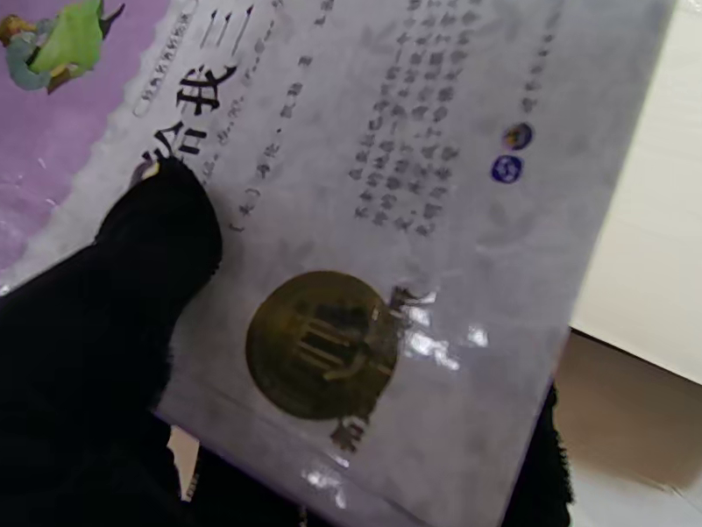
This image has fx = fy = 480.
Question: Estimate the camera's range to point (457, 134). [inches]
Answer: roughly 3.8 inches

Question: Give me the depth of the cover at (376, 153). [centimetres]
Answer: roughly 10.0 centimetres

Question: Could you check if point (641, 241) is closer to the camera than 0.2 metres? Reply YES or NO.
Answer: NO

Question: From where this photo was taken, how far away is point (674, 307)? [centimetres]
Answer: roughly 39.7 centimetres

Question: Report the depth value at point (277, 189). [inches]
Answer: roughly 4.1 inches

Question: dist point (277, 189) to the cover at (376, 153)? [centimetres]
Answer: roughly 2.2 centimetres

